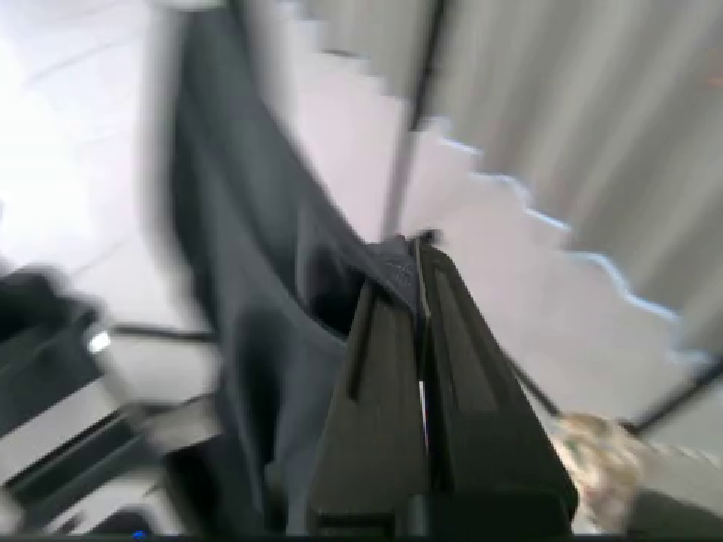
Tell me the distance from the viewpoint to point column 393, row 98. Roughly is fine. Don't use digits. one hundred ninety-one centimetres
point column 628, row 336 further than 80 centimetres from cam yep
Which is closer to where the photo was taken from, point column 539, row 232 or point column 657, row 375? point column 657, row 375
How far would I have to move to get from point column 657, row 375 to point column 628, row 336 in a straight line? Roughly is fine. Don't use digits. twelve centimetres
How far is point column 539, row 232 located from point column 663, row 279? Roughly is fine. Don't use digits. thirty-seven centimetres
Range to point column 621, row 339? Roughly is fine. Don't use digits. one hundred thirty-two centimetres
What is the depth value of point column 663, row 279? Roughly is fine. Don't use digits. one hundred thirty-two centimetres
